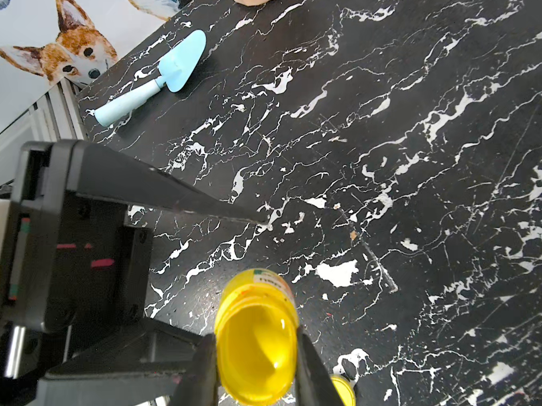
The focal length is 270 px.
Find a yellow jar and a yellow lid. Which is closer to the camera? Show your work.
Yellow jar: at (257, 319), depth ≈ 9.1 cm
Yellow lid: at (345, 386), depth ≈ 24.2 cm
Depths: 9.1 < 24.2
Closer: yellow jar
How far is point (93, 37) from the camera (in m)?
0.469
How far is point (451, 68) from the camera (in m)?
0.293
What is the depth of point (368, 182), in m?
0.289
